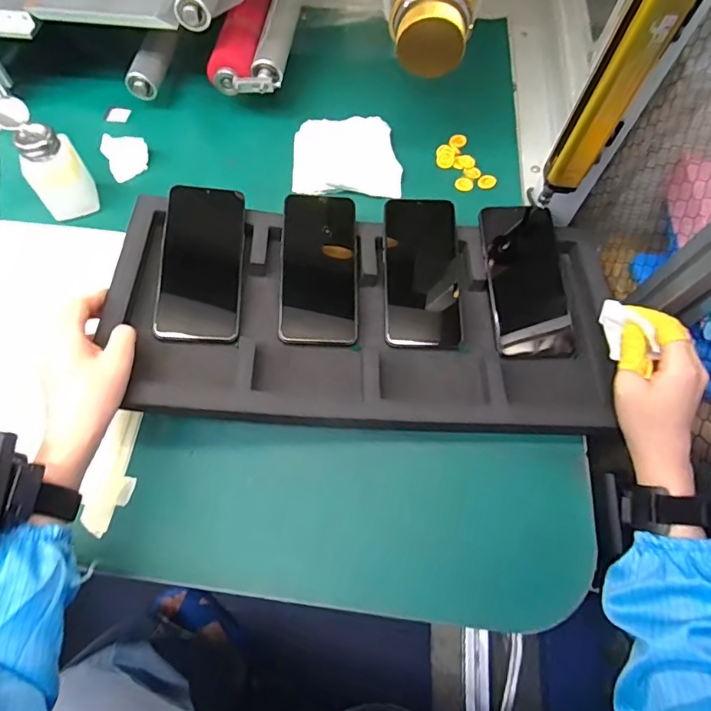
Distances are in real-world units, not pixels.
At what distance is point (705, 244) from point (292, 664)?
40.07 inches

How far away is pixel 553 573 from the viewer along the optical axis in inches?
17.16

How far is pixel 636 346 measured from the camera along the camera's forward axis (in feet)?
1.42

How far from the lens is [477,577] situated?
44.3 cm

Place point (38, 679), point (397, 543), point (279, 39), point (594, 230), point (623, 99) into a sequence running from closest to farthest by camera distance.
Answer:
point (38, 679) < point (623, 99) < point (397, 543) < point (279, 39) < point (594, 230)

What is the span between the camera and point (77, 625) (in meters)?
0.76

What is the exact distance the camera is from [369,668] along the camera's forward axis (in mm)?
1020

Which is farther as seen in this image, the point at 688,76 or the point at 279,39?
the point at 279,39

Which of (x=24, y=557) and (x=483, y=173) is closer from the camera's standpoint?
(x=24, y=557)

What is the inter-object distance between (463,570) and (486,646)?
0.59 meters

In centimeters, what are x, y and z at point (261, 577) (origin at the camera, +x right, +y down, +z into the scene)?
(-8.0, 18.4, 42.7)

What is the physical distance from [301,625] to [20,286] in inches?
32.96

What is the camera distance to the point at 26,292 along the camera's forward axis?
1.883ft

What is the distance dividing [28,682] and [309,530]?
8.35 inches

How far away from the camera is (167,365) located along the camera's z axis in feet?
1.41

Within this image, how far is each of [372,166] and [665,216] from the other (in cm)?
32.6

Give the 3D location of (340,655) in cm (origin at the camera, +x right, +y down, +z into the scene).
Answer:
(-3.3, 59.1, 103.4)

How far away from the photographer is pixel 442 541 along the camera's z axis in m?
0.45

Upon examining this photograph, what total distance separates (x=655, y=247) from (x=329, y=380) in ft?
1.25

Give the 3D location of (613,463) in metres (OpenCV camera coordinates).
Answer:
(0.230, 0.095, 0.465)

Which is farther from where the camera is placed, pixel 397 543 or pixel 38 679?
pixel 397 543

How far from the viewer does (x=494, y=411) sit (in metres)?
0.46

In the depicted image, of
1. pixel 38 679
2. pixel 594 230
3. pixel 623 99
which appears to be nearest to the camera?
pixel 38 679
